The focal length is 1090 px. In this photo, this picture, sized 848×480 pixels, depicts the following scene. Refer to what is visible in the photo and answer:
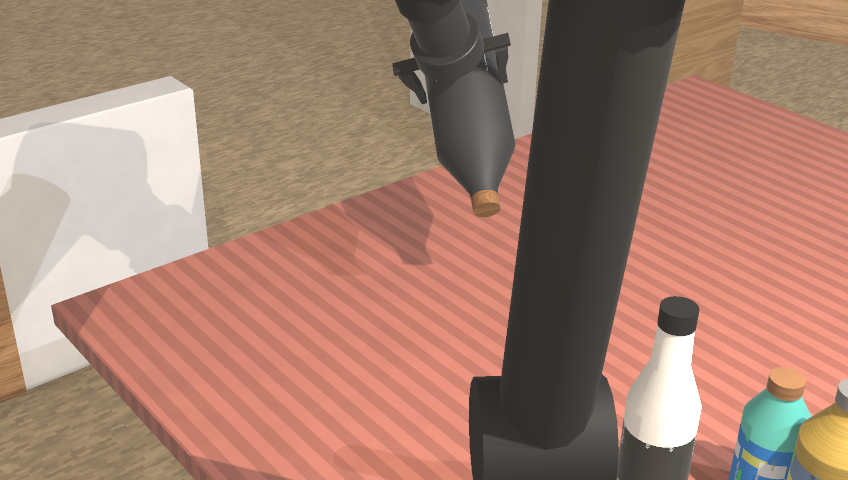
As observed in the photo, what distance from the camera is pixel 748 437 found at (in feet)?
3.06

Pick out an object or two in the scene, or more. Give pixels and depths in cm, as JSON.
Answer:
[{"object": "bottle", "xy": [474, 123], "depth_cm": 117.0}]

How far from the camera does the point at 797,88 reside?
363.9 centimetres

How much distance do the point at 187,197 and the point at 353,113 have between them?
122.1 cm

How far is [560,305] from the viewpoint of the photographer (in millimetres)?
655

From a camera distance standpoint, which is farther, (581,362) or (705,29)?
(705,29)

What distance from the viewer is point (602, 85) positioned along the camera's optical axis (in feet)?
1.79

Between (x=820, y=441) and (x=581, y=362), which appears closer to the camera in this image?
(x=581, y=362)

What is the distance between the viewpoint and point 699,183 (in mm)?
1523

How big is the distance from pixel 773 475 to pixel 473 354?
351mm

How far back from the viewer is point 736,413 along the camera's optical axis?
1.09 metres

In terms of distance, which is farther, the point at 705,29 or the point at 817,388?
the point at 705,29

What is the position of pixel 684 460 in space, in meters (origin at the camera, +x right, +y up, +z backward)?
(0.213, -0.180, -0.887)

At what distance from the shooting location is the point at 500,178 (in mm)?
1180

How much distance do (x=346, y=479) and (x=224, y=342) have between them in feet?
0.84

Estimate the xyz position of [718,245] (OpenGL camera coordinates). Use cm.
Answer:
(37.3, -0.7, -137.6)

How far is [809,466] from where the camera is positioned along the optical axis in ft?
2.84
